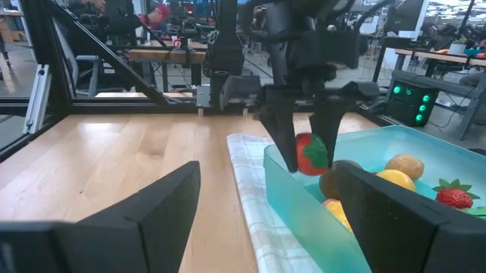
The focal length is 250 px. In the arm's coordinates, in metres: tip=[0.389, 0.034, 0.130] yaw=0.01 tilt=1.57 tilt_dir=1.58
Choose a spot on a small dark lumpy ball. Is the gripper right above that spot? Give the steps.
Small dark lumpy ball: at (328, 186)
Going straight down, the gripper lands: below the picture
Offset right in the picture ≈ 0.092 m
Offset up in the picture ≈ 0.149 m
Picture right, in the arm's axes = (cos(yaw), sin(yaw)) = (cos(0.01), sin(0.01)) = (1.000, 0.010)
Picture up, in the arm's axes = (-sin(yaw), cos(yaw)) = (-0.010, 1.000)
Move = offset right · picture right + offset up · picture up = 0.092 · (1.000, 0.010) + 0.149 · (-0.010, 1.000) = (0.091, 0.150) m
New position = tip + move = (0.389, 0.034) + (0.091, 0.150) = (0.480, 0.184) m
Distance to move = √(0.091² + 0.150²) = 0.175 m
Lined up (within 0.02 m)? 0.175 ≥ 0.02, so no
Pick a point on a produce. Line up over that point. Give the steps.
Produce: at (404, 163)
Going straight down, the gripper lands: below the picture
Offset right in the picture ≈ 0.215 m
Offset up in the picture ≈ 0.204 m
Picture right, in the arm's axes = (cos(yaw), sin(yaw)) = (cos(0.01), sin(0.01)) = (1.000, 0.010)
Picture up, in the arm's axes = (-sin(yaw), cos(yaw)) = (-0.010, 1.000)
Move = offset right · picture right + offset up · picture up = 0.215 · (1.000, 0.010) + 0.204 · (-0.010, 1.000) = (0.213, 0.206) m
New position = tip + move = (0.389, 0.034) + (0.213, 0.206) = (0.602, 0.240) m
Distance to move = √(0.213² + 0.206²) = 0.296 m
Lined up before the move (within 0.02 m)? 0.296 ≥ 0.02, so no
